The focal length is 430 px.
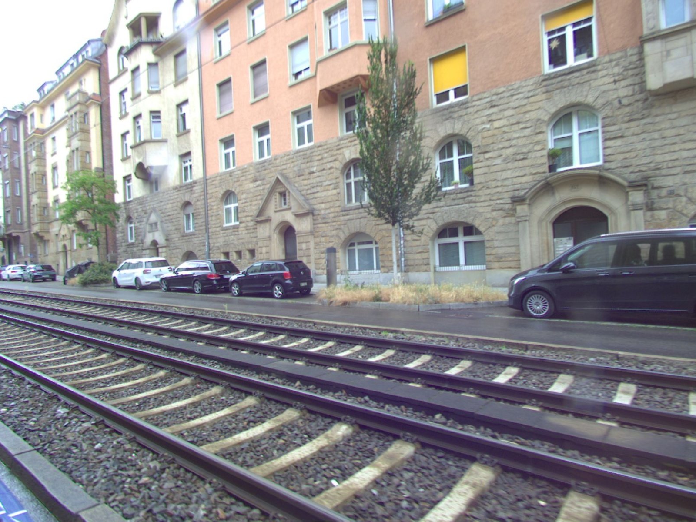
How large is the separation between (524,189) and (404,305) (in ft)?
20.3

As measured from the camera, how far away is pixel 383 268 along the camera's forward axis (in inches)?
732

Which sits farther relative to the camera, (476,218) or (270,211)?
(270,211)

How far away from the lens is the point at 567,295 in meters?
10.00

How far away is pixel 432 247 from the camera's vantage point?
17.5 meters

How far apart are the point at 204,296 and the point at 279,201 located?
6321 mm

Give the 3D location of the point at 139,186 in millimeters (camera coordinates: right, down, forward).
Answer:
(-15728, -5473, 31926)

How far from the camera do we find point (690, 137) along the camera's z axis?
487 inches

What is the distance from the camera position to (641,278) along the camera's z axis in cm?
909

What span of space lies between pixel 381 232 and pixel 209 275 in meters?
7.72

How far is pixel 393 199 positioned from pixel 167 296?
1198cm

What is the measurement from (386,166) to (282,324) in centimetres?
643

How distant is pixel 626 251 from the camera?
945 cm

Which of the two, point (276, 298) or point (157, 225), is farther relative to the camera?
point (157, 225)

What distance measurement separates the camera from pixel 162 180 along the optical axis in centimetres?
2978

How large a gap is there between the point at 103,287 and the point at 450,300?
909 inches

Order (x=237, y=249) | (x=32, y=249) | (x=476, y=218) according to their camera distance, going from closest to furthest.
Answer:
(x=476, y=218), (x=237, y=249), (x=32, y=249)

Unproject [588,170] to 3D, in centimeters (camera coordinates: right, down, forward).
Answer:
(729, -267, 1358)

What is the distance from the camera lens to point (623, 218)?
13.4 metres

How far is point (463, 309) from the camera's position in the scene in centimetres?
1232

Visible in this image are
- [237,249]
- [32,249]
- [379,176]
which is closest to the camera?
[379,176]

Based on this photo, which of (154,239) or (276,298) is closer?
(276,298)

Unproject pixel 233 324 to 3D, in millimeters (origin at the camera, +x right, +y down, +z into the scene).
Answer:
(-2691, 1444, 10084)
